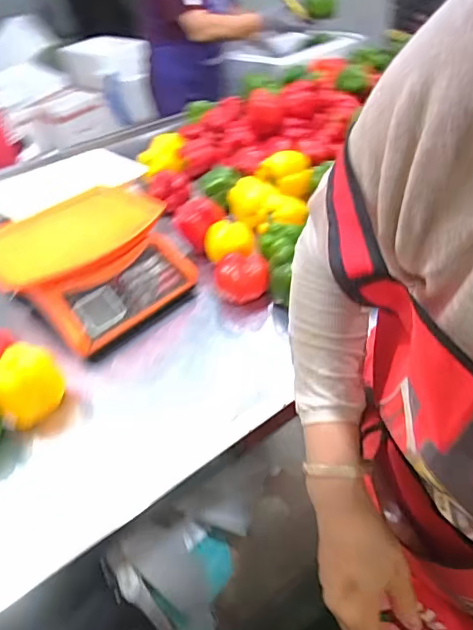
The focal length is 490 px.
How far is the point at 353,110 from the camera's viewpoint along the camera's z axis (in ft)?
3.561

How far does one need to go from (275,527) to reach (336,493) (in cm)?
72.3

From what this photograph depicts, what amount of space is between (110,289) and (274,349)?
0.277m

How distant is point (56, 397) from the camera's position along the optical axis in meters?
0.680

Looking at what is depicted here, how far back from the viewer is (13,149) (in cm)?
143.3

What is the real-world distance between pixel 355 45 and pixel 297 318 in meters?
1.822

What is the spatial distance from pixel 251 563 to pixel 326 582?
669mm

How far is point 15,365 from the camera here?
2.146 feet

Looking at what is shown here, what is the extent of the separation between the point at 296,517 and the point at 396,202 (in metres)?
0.938

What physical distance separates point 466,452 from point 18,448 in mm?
604

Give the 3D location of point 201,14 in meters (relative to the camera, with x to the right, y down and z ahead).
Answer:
(-0.109, -0.950, 1.534)

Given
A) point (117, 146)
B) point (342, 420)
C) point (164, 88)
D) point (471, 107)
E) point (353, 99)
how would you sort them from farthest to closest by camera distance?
point (164, 88) > point (117, 146) > point (353, 99) > point (342, 420) > point (471, 107)

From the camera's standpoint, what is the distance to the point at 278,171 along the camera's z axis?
3.285 ft

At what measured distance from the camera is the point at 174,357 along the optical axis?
775mm

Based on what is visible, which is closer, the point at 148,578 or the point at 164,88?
the point at 148,578

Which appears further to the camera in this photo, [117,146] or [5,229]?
[117,146]

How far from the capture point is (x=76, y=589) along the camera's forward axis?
714 millimetres

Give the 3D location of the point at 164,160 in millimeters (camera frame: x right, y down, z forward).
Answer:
(-169, -365, 1162)

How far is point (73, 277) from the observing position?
0.762 metres

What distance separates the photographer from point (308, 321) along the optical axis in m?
0.405

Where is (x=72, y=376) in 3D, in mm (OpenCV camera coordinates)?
(-236, 89, 725)

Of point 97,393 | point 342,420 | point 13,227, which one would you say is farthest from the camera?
point 13,227

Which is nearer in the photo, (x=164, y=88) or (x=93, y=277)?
(x=93, y=277)
